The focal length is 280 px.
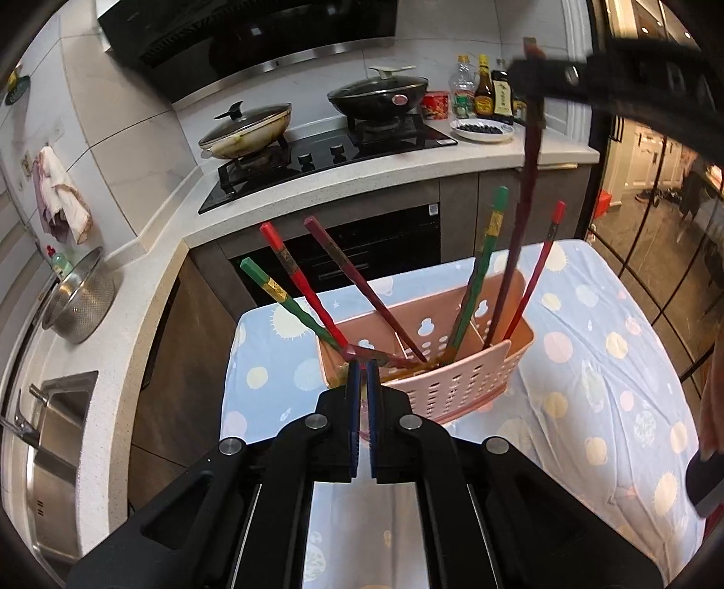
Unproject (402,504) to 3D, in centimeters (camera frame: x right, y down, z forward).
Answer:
(4.0, 21.5, 22.3)

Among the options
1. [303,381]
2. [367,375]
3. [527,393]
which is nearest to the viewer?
[367,375]

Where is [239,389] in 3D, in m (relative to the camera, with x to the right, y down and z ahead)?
(-0.172, 0.133, 0.347)

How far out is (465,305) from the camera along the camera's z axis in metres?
0.22

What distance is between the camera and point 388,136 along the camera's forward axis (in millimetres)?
749

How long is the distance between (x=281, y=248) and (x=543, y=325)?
355 mm

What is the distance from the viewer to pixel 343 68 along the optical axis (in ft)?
2.70

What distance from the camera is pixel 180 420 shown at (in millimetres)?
439

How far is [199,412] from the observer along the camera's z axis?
51.6 centimetres

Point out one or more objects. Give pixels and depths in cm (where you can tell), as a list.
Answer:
- table (602,385)
- dotted tablecloth (602,363)
- pink utensil basket (457,381): 20.1 cm

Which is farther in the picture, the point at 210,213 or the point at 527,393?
the point at 210,213

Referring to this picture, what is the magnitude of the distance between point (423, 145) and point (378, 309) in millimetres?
650

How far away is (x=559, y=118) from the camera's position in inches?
27.22

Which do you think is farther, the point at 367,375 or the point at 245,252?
the point at 245,252

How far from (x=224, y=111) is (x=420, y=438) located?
1233 mm

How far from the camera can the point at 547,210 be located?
2.495ft

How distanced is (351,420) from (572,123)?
3.744 ft

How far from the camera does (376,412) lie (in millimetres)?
86
